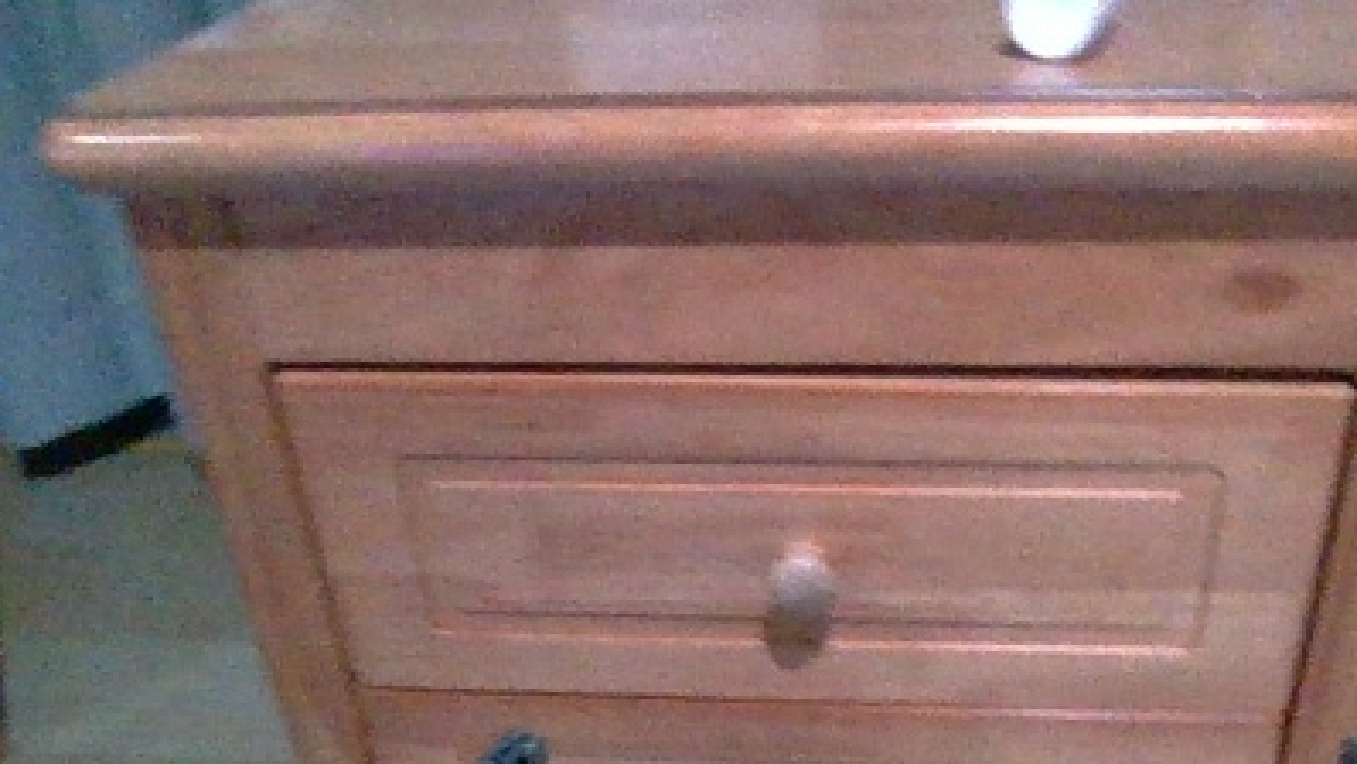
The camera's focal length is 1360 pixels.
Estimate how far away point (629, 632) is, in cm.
53.8
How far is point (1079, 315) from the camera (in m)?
0.455
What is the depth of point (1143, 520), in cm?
49.4
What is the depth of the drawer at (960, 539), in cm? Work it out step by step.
Physical size ≈ 37.9 cm
Edge pixels: (310, 518), (1316, 551)
Apparent size = √((1316 - 310)² + (551 - 518)²) = 1007 px
Depth = focal length × physical size / apparent size = 1360 × 37.9 / 1007 = 51.2 cm
